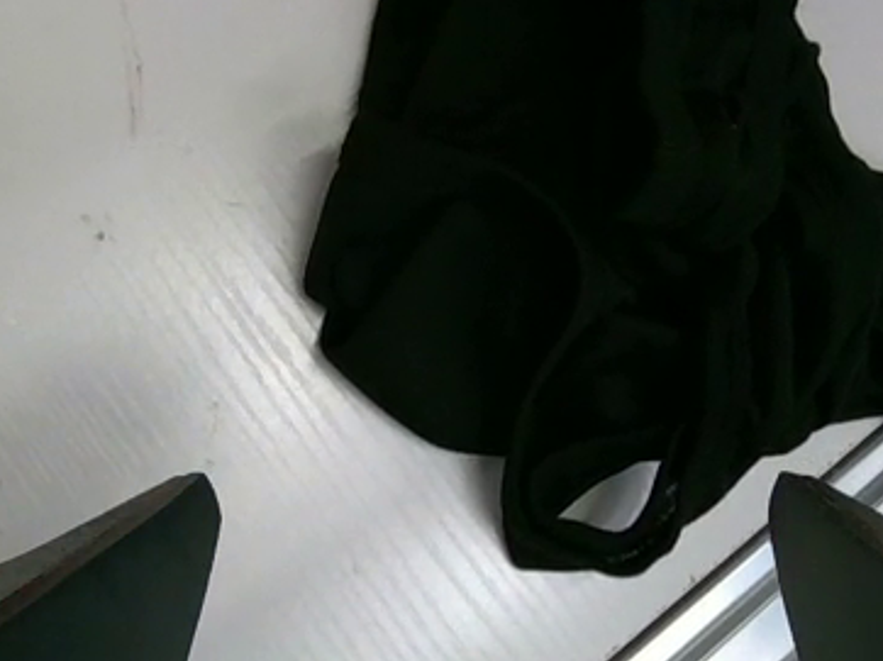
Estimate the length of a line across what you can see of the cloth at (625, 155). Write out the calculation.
True size ≈ 16.6 cm
Opposite edges: (320, 302), (815, 64)
Size in the image = √((815 − 320)² + (302 − 64)²) = 549 px
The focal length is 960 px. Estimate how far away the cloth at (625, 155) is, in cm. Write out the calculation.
Distance from the camera = focal length × true size / size in the image = 960 × 16.6 / 549 = 29.0 cm
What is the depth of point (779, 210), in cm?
27.9
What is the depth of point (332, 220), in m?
0.274
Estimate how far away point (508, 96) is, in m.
0.271
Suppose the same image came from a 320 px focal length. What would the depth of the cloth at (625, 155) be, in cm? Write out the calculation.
Distance from the camera = focal length × true size / size in the image = 320 × 16.6 / 549 = 9.7 cm
